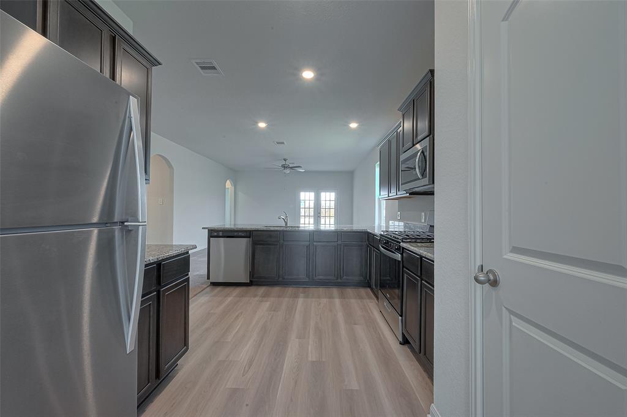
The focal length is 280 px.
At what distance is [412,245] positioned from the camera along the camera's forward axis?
218 centimetres

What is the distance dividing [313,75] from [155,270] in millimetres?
2559

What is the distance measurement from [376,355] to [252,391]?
1014 mm

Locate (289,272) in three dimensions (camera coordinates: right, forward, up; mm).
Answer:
(-365, 4344, -995)

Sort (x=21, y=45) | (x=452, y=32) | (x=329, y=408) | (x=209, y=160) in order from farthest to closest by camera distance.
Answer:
(x=209, y=160)
(x=329, y=408)
(x=452, y=32)
(x=21, y=45)

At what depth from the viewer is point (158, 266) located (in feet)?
5.53

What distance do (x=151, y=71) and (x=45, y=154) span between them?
1.53m

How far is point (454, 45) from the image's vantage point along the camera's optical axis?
1.32m

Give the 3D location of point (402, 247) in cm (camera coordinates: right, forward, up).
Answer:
(76, 240, -34)

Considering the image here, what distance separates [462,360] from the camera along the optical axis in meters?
1.23

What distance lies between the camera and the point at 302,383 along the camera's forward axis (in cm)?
189

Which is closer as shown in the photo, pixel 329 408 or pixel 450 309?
pixel 450 309

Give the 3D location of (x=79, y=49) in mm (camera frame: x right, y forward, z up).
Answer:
(-1160, 1390, 785)

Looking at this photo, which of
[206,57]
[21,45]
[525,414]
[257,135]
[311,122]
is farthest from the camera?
[257,135]

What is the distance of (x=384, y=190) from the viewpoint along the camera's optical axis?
13.3ft

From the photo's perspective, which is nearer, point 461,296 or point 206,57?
point 461,296

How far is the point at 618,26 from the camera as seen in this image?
24.0 inches

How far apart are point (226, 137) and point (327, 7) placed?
4251 millimetres

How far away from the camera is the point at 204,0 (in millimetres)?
2051

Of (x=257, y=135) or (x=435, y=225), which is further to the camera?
(x=257, y=135)

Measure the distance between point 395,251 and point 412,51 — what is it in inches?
74.8

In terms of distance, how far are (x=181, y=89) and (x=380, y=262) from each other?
10.7ft

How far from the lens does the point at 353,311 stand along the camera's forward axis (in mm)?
3256
